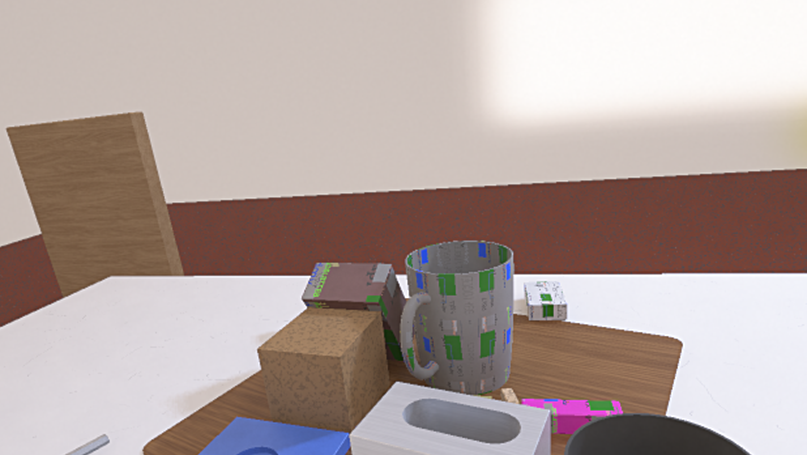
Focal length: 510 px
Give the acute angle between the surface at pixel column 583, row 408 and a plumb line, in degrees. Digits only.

88

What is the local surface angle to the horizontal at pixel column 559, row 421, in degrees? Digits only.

89

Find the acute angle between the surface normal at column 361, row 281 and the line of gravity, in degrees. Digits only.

31

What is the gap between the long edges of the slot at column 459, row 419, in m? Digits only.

0.032

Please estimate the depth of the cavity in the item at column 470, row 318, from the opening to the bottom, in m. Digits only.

0.114

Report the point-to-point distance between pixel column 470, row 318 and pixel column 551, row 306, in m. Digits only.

0.187

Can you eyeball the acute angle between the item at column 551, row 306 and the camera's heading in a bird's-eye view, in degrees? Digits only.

9

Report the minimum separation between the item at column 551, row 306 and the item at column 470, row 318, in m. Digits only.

0.087

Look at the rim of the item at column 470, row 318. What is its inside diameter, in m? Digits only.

0.092

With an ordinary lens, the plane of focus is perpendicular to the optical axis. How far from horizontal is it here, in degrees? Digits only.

76

